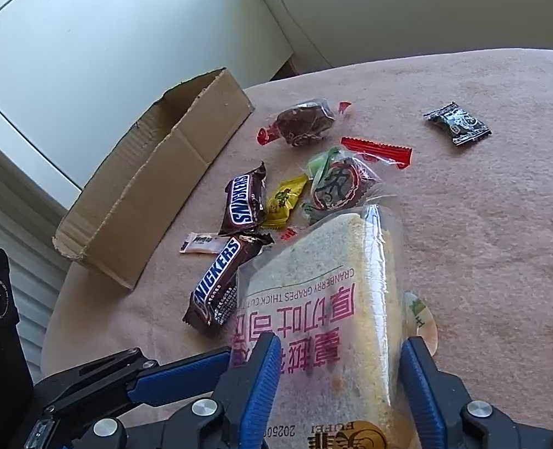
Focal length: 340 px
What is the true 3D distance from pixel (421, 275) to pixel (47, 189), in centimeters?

Estimated: 50.6 cm.

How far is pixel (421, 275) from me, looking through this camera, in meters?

0.162 m.

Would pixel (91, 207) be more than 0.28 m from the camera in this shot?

yep

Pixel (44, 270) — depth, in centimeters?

It's 52.9 cm away.

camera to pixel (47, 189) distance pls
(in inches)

Roughly 16.7 in.

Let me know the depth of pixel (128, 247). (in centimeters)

29.1 cm from the camera.

